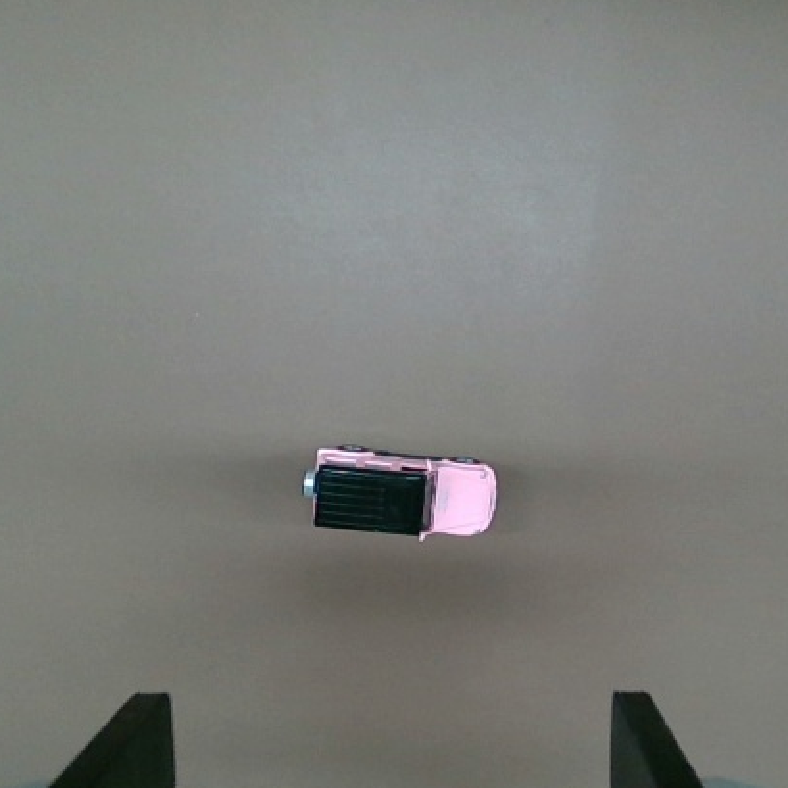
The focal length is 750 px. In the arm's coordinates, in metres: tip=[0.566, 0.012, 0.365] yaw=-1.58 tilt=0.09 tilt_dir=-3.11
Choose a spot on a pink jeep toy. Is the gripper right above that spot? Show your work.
Pink jeep toy: pixel (368, 492)
Where the gripper would land: (424, 421)
Error right in the picture: about -0.037 m
Error up in the picture: about -0.037 m
Picture right, in the arm's axes = (cos(yaw), sin(yaw)) = (cos(-1.58), sin(-1.58)) = (-0.009, -1.000)
Picture up, in the arm's axes = (-sin(yaw), cos(yaw)) = (1.000, -0.009)
Move = error right * picture right + error up * picture up = -0.037 * (-0.009, -1.000) + (-0.037) * (1.000, -0.009) = (-0.037, 0.037) m
New position = tip + move = (0.566, 0.012) + (-0.037, 0.037) = (0.529, 0.049) m
Length of the move = sqrt((-0.037)^2 + 0.037^2) = 0.052 m
Lined up (within 0.02 m)? 0.052 >= 0.02, so no
